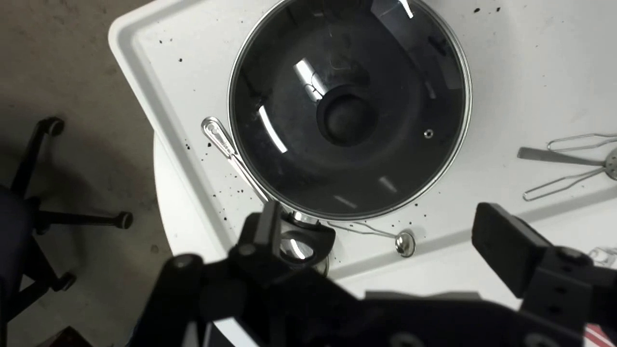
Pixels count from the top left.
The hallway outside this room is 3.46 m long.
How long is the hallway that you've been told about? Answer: 3.46 m
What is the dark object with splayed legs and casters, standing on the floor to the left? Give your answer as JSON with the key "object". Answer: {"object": "office chair"}
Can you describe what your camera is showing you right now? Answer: I'm looking down at a white surface with a raised rim, where a large round item with a glassy top and a black knob sits among some metal utensils and scattered dark specks. My black gripper shows along the bottom of the view. To the left, the wheeled base of a dark chair stands on a brownish-grey floor.
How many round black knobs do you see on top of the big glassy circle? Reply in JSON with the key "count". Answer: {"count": 1}
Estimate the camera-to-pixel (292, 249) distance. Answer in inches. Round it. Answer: 17 in
